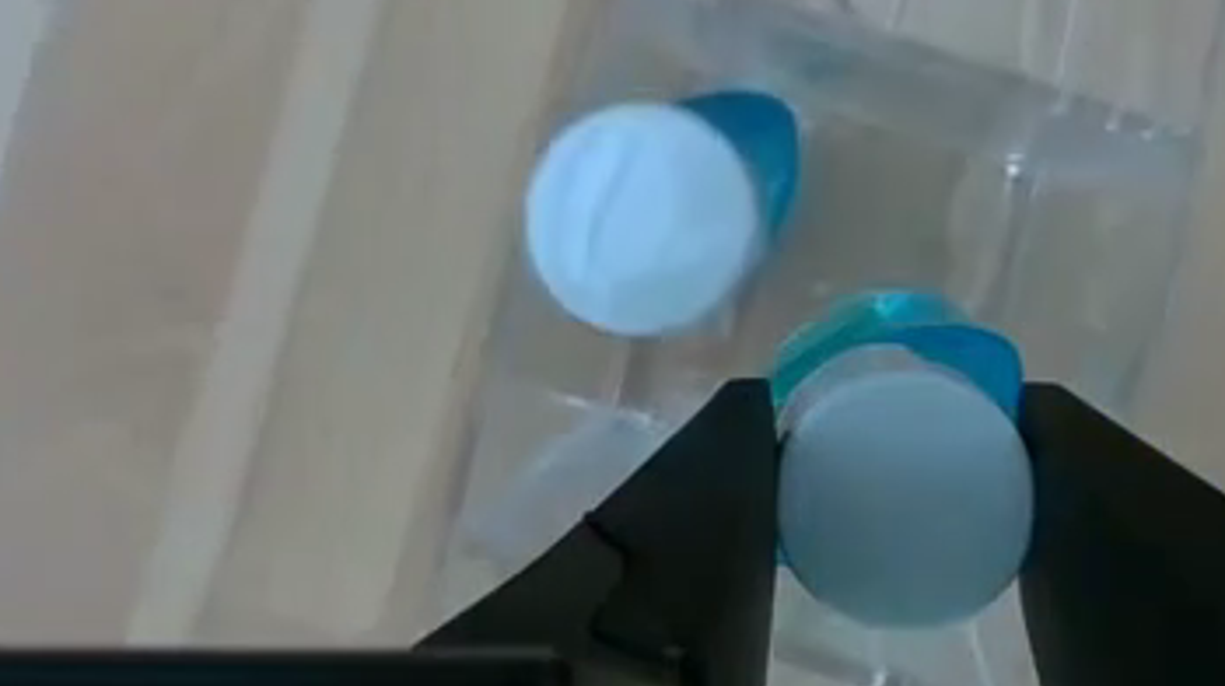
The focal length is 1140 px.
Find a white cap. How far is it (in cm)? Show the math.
Pixel: (638, 194)
Edge pixels: (526, 220), (761, 220)
Span in the image = 761 - 526 = 235 px
True span ≈ 2.2 cm
Distance = focal length * true span / span in the image = 1140 * 2.2 / 235 = 10.7 cm
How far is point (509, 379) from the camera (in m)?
0.206
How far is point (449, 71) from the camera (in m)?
0.205
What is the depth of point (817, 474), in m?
0.093
